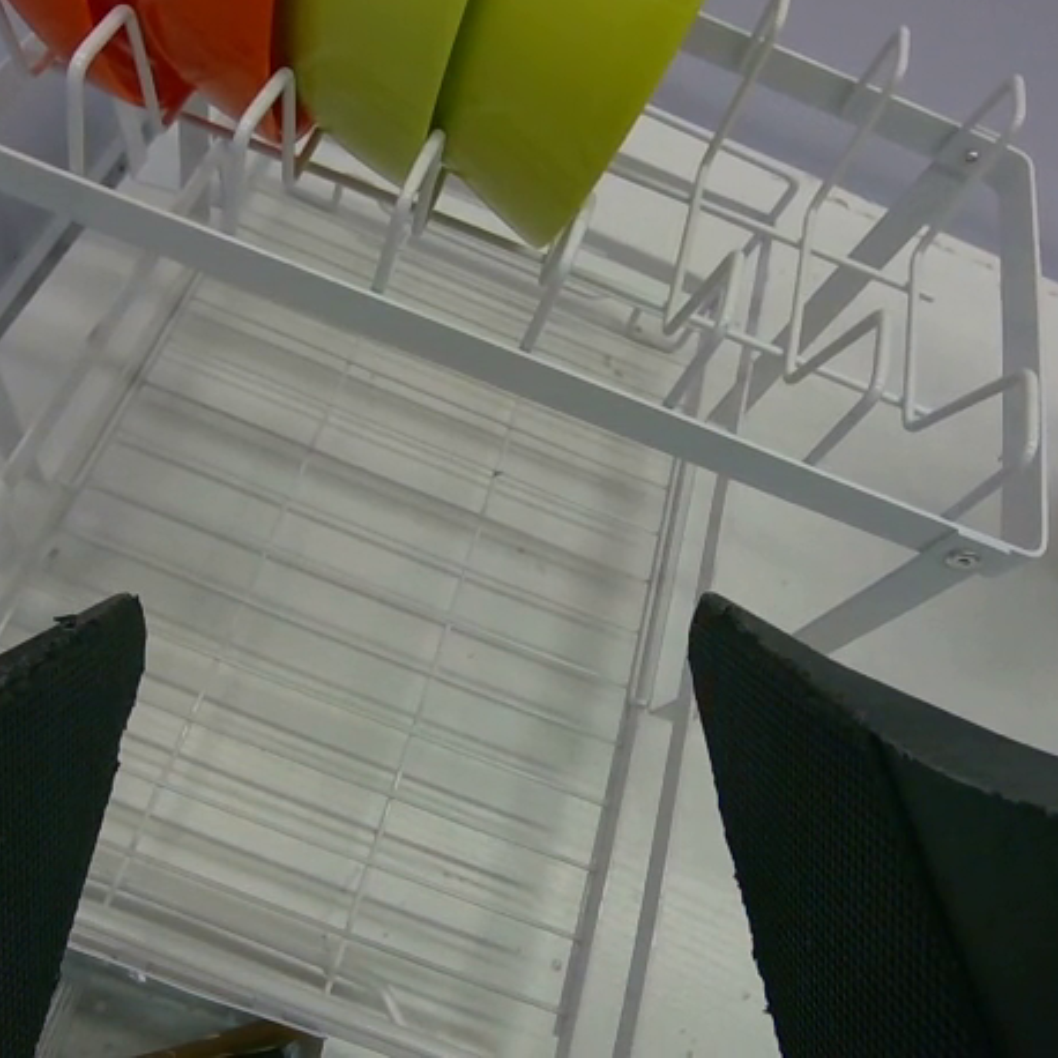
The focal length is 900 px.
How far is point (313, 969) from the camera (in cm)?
35.7
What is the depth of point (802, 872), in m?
0.101
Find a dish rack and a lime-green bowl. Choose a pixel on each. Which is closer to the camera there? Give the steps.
Dish rack: pixel (382, 446), depth ≈ 47.0 cm
Lime-green bowl: pixel (571, 31), depth ≈ 17.0 cm
Compare the depths: 17.0 < 47.0
Answer: lime-green bowl
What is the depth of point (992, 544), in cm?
21.0
